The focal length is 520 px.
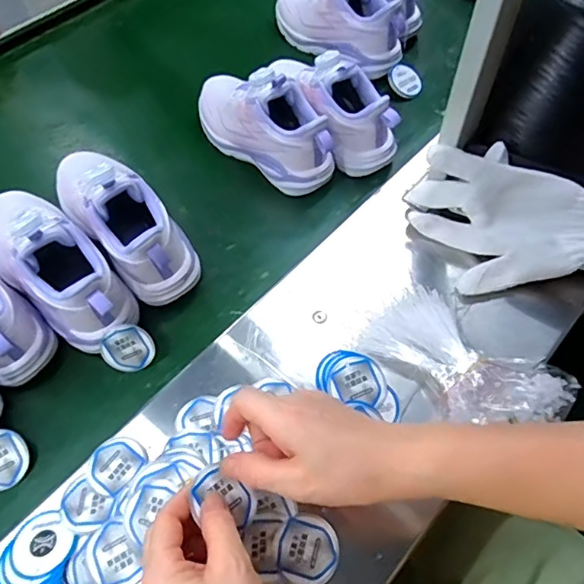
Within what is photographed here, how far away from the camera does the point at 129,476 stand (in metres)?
0.414

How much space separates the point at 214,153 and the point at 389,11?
0.274 m

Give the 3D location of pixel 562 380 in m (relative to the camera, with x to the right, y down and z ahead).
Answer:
(0.222, 0.073, 0.428)

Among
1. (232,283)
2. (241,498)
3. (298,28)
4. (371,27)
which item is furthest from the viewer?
(298,28)

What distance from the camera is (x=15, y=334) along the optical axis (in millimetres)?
458

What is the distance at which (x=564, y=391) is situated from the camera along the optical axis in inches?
16.75

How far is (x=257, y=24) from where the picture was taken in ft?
2.526

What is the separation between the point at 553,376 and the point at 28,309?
0.469 m

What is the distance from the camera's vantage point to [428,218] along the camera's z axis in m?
0.536

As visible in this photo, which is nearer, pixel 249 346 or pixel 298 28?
pixel 249 346

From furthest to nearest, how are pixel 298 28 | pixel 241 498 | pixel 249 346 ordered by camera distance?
pixel 298 28
pixel 249 346
pixel 241 498

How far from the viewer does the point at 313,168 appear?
570 mm

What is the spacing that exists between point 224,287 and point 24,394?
215 mm

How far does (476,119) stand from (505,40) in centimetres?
7.8

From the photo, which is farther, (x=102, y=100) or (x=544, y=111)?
(x=102, y=100)

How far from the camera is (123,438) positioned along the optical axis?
43.6 cm

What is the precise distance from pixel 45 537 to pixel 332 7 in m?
0.668

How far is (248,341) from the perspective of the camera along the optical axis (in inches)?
18.77

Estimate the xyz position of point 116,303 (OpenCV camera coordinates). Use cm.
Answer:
(-16.2, 1.0, 47.9)

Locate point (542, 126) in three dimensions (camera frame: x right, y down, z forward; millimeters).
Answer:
(241, -159, 502)

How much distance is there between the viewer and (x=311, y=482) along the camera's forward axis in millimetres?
310

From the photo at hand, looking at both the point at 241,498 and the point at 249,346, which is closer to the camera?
the point at 241,498

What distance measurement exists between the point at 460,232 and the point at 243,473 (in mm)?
328
